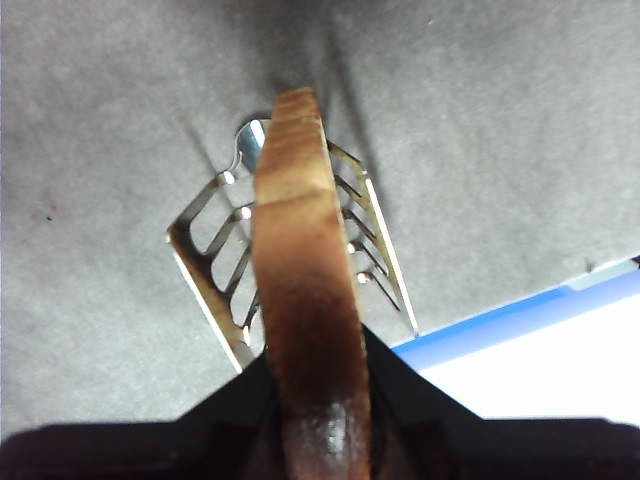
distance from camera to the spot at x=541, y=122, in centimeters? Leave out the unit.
21.9

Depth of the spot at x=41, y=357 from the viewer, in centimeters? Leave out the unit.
24.2

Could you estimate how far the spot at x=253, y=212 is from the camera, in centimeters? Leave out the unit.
8.6

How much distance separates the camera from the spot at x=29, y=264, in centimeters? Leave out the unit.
22.2

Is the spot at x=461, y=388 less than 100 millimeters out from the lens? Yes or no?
No

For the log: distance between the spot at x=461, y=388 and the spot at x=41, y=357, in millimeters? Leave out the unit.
240

